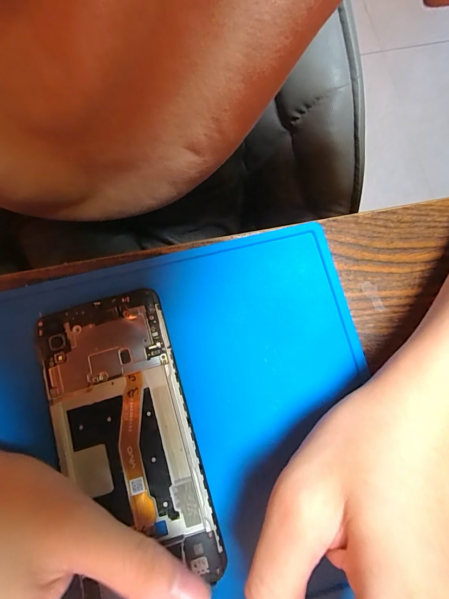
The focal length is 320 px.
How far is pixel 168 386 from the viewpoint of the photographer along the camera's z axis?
17.3 cm

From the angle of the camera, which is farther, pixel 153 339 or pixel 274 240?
pixel 274 240

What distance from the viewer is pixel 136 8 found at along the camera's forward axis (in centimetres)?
18.0

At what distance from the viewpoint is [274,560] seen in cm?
10.2

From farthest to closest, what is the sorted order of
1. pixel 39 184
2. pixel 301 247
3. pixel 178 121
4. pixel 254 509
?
1. pixel 39 184
2. pixel 178 121
3. pixel 301 247
4. pixel 254 509

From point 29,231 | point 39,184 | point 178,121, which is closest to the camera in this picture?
point 178,121

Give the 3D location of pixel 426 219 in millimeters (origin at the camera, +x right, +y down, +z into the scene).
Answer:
(125, -50, 203)

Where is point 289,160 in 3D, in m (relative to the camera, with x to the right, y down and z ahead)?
(0.092, -0.198, 0.452)

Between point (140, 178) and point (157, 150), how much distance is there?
40 millimetres

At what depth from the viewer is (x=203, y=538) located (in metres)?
0.160

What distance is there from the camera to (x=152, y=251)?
193mm

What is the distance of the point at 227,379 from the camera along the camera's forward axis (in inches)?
7.14

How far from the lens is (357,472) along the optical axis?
0.103 m

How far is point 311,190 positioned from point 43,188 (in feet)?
1.061

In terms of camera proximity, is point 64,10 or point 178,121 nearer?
point 64,10

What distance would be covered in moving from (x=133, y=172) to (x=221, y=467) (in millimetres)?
276

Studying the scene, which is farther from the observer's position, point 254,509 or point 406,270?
point 406,270

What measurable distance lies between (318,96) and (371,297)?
332 mm

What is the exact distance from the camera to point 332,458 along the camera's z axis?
0.110m

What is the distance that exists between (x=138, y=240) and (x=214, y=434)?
306 mm

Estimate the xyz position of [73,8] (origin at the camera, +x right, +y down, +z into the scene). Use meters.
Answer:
(-0.091, -0.176, 0.183)

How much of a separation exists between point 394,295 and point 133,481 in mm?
180

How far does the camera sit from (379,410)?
0.121m
